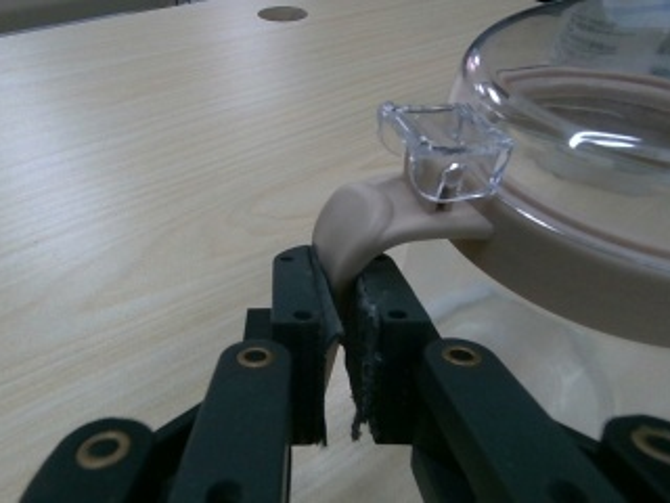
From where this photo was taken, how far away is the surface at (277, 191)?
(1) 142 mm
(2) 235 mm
(2)
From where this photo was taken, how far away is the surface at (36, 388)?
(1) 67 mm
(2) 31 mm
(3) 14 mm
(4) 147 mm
(4)
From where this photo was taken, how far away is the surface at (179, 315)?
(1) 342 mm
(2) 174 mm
(2)
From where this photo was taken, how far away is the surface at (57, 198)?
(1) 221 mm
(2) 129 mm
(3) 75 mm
(1)
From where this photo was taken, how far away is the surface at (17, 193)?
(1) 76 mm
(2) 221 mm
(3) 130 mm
(2)
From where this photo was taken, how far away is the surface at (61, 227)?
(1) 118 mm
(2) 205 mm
(2)
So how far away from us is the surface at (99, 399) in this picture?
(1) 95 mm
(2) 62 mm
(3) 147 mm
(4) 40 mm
(3)
